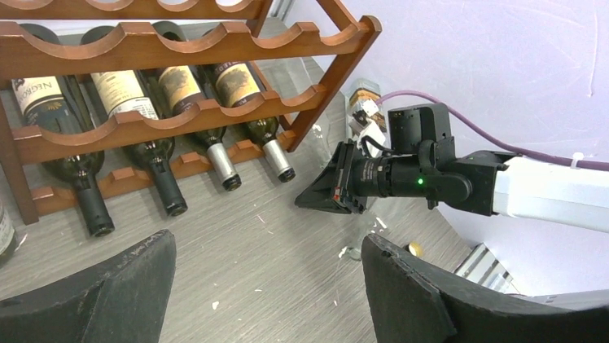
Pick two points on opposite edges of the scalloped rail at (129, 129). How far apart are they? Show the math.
True size ~ 39.1 cm
Endpoints: (17, 146), (319, 102)
Apparent size = sqrt((319 - 17)**2 + (146 - 102)**2) = 305 px
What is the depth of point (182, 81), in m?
0.52
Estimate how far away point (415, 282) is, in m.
0.09
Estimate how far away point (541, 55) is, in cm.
55.6
